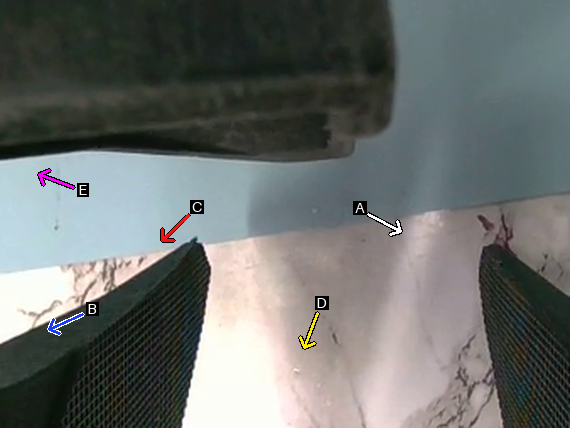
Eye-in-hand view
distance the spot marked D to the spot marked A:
0.044m
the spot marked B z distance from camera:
0.103m
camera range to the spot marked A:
0.156m
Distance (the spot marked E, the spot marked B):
0.107m
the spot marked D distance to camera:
0.179m
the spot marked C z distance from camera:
0.188m
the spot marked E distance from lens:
0.200m
